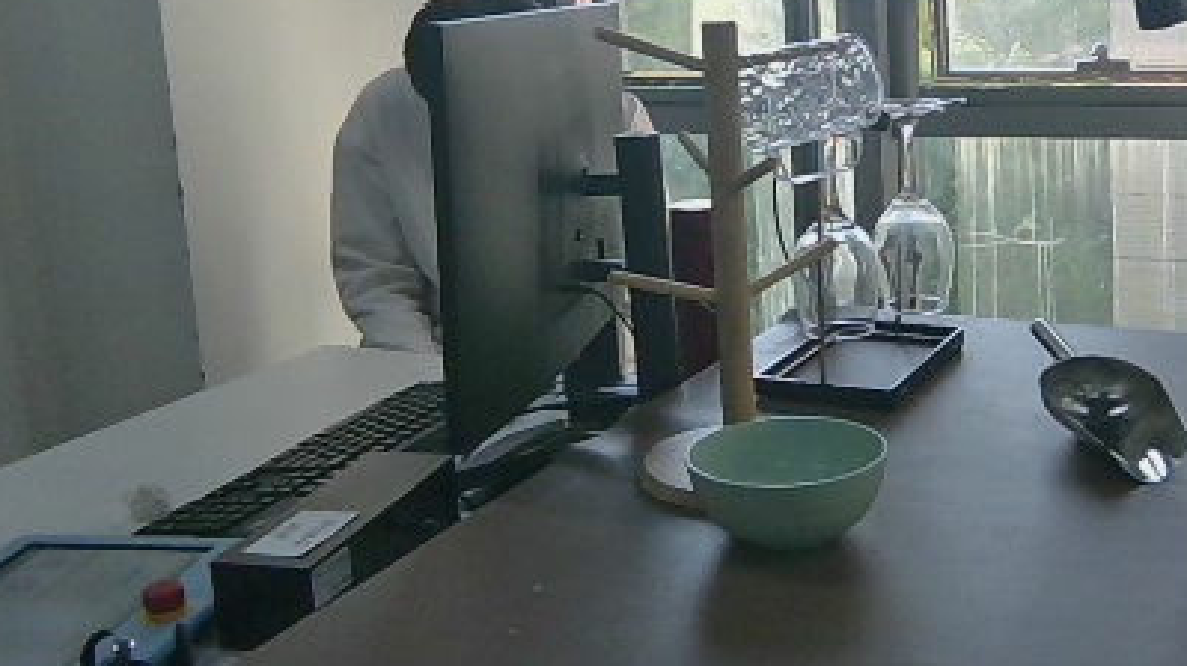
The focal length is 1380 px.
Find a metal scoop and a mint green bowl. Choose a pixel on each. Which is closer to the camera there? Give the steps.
Metal scoop: pixel (1123, 414), depth ≈ 106.2 cm
Mint green bowl: pixel (831, 474), depth ≈ 94.9 cm
Compare the depths: 94.9 < 106.2
Closer to the camera: mint green bowl
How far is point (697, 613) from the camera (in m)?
0.82
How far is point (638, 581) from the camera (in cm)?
86.2
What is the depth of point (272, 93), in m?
2.45
